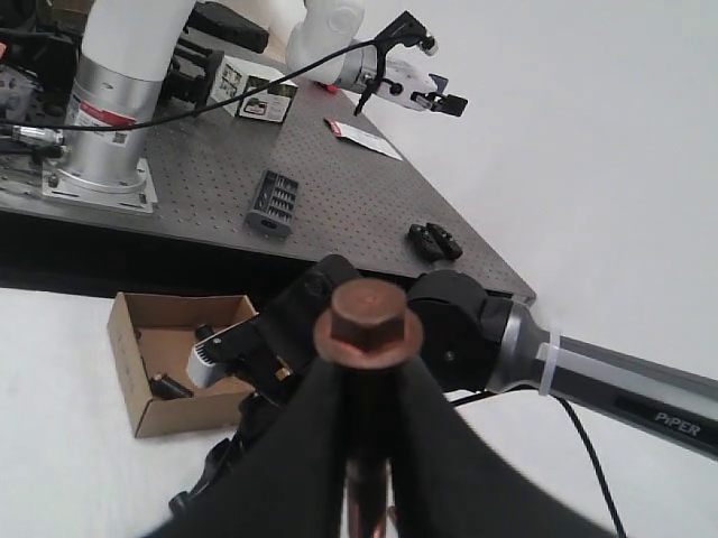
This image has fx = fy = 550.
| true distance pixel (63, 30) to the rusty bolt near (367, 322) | 35.2 in |
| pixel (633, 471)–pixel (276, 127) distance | 36.4 in |
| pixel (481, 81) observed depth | 50.1 in |
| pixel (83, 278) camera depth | 26.0 in |
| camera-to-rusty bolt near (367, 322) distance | 3.5 in |
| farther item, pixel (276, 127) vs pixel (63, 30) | pixel (276, 127) |
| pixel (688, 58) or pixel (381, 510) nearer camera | pixel (381, 510) |
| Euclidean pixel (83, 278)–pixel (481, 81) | 37.7 in |
